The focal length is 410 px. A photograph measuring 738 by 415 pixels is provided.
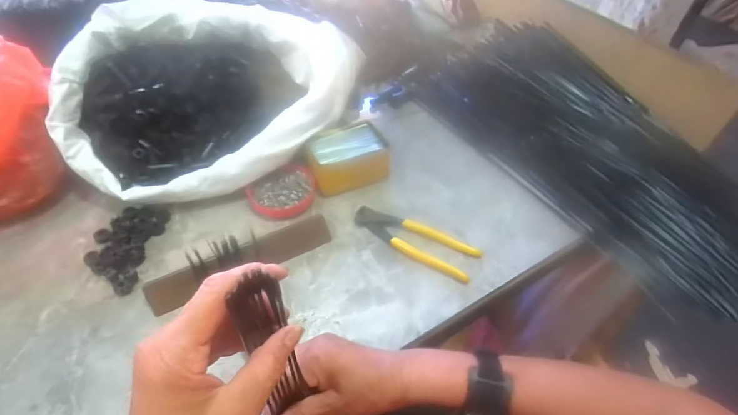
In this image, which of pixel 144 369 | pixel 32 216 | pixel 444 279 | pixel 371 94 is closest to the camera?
pixel 144 369

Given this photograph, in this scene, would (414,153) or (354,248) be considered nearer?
(354,248)

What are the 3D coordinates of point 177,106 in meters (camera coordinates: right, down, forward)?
(-0.277, -0.146, 0.591)

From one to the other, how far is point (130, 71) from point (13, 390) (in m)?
0.410

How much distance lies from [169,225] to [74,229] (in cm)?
12.2

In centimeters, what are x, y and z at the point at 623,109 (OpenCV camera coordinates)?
(38.8, -15.0, 62.4)

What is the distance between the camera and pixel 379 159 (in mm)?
591

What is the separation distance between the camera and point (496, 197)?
585 mm

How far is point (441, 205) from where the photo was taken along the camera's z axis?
0.580 metres

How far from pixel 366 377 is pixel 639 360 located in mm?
1253

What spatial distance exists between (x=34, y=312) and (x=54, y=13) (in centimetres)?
61.7

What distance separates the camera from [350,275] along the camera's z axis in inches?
19.43

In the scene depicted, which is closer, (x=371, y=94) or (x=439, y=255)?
(x=439, y=255)

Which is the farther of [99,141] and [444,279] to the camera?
[99,141]

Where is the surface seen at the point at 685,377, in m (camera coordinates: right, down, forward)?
(0.966, 0.518, 1.248)

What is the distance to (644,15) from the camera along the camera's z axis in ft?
6.988

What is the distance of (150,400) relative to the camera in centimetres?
19.7

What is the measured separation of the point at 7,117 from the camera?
485 mm

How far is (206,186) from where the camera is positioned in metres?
0.530

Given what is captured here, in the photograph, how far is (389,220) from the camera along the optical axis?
546 millimetres

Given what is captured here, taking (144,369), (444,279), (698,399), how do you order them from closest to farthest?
(144,369) → (698,399) → (444,279)

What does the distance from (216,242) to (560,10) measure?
0.680m

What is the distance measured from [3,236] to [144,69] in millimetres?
284
